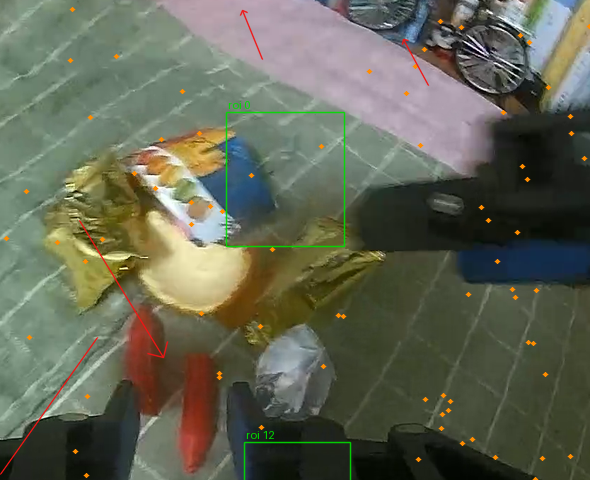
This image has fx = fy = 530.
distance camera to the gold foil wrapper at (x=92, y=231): 19.8 cm
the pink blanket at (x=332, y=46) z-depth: 40.2 cm
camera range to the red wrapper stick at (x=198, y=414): 18.4 cm
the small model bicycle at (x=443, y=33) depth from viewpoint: 44.4 cm
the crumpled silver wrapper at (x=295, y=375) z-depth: 18.5 cm
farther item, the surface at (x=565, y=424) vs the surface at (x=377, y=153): the surface at (x=377, y=153)
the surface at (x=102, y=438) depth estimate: 9.3 cm
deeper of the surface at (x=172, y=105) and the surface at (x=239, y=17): the surface at (x=239, y=17)
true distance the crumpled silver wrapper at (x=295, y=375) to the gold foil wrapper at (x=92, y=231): 9.6 cm
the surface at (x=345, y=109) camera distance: 34.4 cm
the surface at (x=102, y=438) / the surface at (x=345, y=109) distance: 29.0 cm
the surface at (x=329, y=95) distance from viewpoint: 35.1 cm
